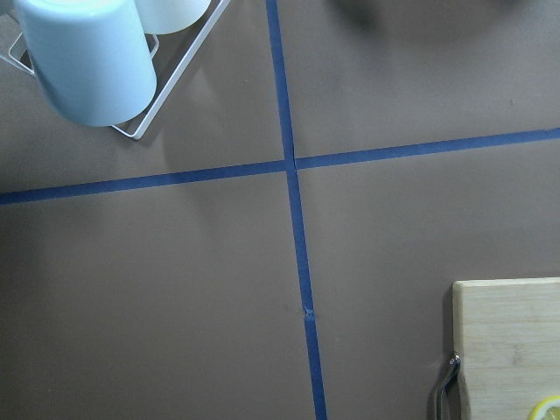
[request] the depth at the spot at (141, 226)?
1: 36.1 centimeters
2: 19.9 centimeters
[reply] 1
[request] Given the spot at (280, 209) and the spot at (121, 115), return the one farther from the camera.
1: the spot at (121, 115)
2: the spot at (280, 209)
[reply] 2
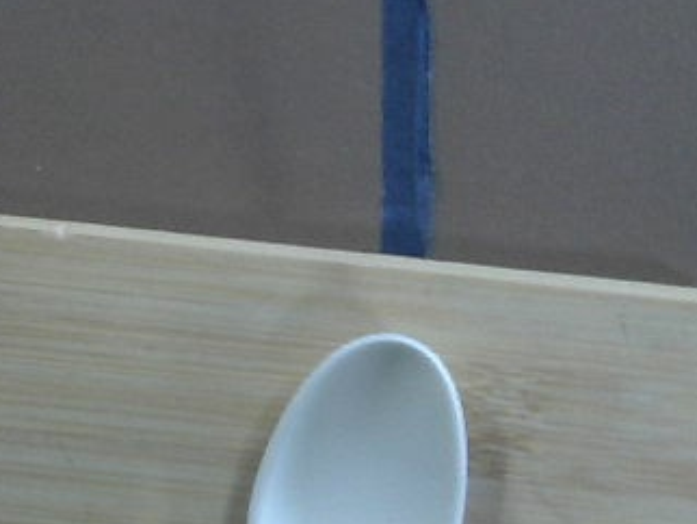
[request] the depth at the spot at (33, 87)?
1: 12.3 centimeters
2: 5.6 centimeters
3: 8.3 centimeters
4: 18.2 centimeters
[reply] 4
